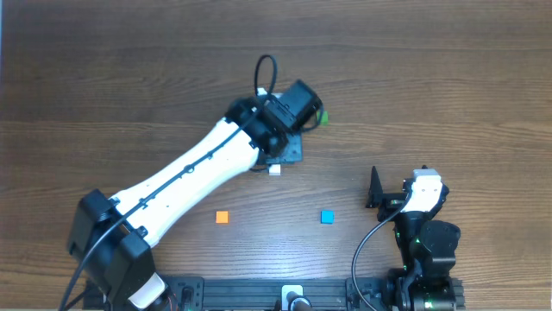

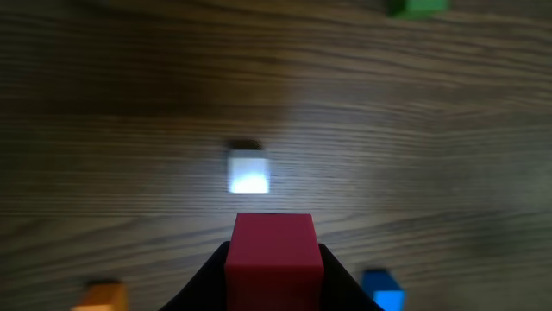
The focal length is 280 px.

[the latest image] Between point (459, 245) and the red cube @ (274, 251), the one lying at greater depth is point (459, 245).
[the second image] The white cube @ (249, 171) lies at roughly 20.9 cm from the camera.
